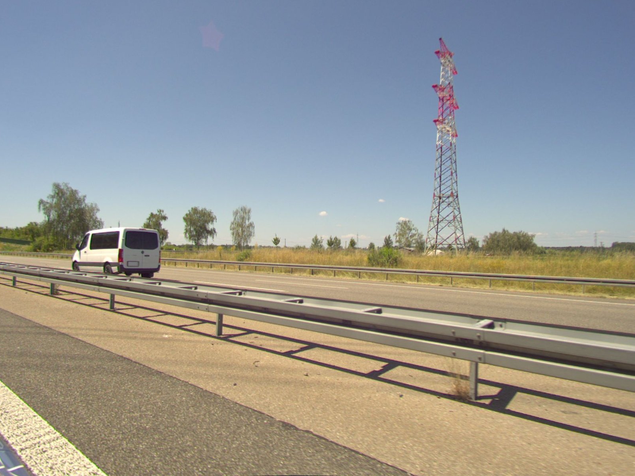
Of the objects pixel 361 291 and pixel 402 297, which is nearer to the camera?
pixel 402 297

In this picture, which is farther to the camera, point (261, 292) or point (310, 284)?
point (310, 284)

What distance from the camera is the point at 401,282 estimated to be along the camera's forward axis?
2340cm

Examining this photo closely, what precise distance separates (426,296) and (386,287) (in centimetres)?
445

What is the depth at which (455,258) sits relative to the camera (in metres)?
27.3

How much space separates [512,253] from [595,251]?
4.54 metres

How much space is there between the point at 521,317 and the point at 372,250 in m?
19.3

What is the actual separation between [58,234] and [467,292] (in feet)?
273

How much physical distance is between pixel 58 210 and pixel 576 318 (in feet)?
293

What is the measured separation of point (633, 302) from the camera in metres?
15.6

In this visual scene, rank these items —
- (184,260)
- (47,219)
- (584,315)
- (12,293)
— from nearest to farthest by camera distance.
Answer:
1. (584,315)
2. (12,293)
3. (184,260)
4. (47,219)

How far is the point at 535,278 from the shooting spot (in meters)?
19.5

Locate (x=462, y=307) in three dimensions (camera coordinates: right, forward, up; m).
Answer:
(4.06, 11.40, -1.91)

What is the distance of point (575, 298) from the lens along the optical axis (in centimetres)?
1661

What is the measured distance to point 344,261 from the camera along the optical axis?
31.6m

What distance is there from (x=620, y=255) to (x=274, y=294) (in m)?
19.1

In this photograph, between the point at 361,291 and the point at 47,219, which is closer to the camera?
the point at 361,291

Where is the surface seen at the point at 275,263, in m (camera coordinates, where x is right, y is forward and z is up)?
(-3.69, 34.48, -2.16)

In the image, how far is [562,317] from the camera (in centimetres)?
1004

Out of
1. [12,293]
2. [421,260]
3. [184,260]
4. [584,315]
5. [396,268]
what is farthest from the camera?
[421,260]

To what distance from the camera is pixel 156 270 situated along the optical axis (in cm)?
1476

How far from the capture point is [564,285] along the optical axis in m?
20.7

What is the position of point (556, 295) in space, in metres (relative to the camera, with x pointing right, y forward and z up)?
(10.54, 18.11, -2.49)
